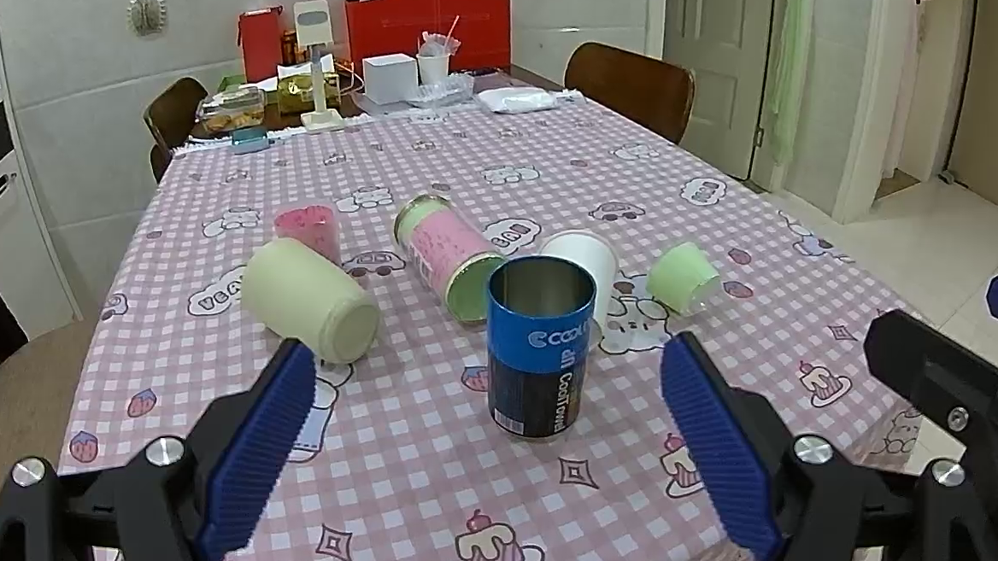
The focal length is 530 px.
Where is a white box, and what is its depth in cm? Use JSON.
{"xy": [390, 78], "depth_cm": 107.6}
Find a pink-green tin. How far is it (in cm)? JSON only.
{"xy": [452, 256], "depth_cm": 43.9}
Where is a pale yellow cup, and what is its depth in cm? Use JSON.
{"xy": [311, 300], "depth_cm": 37.9}
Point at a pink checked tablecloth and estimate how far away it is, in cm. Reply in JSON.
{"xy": [396, 487], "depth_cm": 30.1}
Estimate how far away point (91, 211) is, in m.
1.285
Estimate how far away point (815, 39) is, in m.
1.996
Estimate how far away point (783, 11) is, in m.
2.052
